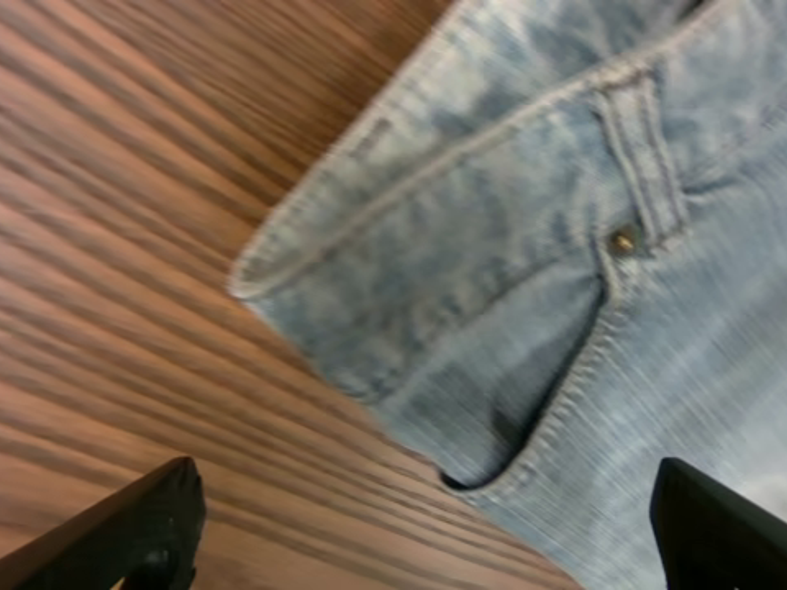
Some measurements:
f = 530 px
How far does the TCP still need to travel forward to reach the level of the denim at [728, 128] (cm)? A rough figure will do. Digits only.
8
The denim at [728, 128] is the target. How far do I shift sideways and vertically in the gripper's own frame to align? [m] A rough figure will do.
0.08 right and 0.05 up
